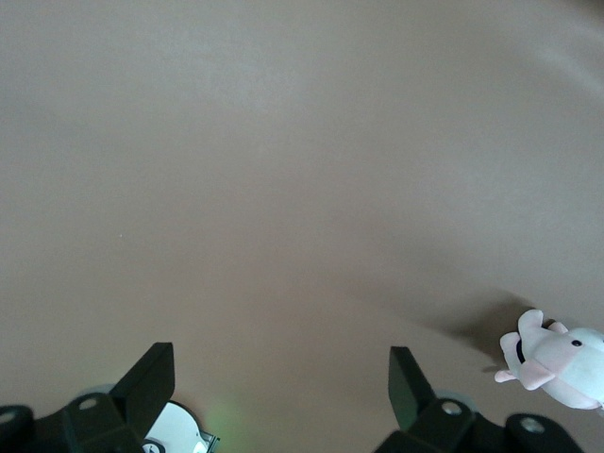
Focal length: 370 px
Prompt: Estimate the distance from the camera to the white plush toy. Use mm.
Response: roughly 509 millimetres

